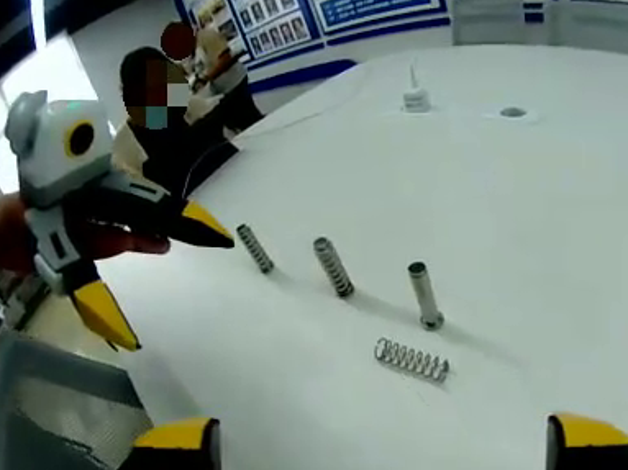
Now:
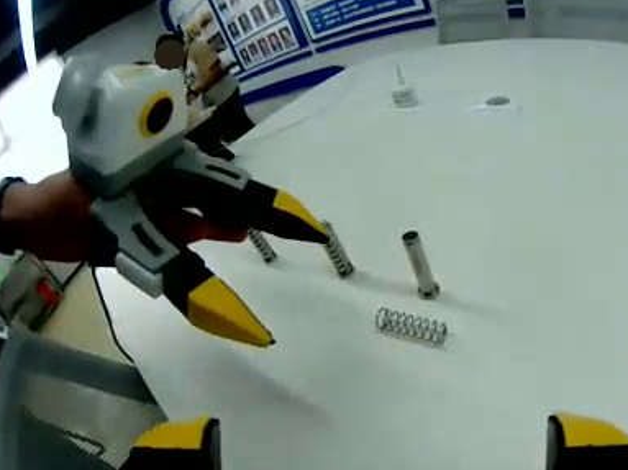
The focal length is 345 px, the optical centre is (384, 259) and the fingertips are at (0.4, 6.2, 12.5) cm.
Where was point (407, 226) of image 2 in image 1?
[414, 255]
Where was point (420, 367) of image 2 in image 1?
[420, 403]
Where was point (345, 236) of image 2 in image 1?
[343, 253]
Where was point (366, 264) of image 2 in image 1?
[367, 285]
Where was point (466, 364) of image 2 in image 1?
[467, 402]
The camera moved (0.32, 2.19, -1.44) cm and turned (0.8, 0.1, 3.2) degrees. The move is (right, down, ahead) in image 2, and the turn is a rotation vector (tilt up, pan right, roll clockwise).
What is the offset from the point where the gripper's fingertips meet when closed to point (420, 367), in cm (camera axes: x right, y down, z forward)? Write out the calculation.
Match in image 1: (420, 403)
Lens distortion: too large to triangulate
Depth by eye ≈ 21.9 cm
Right of the camera ≈ 2.4 cm
Down from the camera ≈ 7.1 cm
From the fingertips = (right, down, depth) − fingertips = (2.4, 7.1, 21.9) − (0.4, 6.2, 12.5) = (2.0, 0.9, 9.4) cm
Between the fingers? no
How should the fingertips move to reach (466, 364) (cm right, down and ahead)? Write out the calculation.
Match in image 1: (467, 402)
Lens distortion: too large to triangulate
Depth by eye ≈ 20.9 cm
Right of the camera ≈ 5.2 cm
Down from the camera ≈ 6.7 cm
From the fingertips = (right, down, depth) − fingertips = (5.2, 6.7, 20.9) − (0.4, 6.2, 12.5) = (4.8, 0.5, 8.4) cm
Between the fingers? no
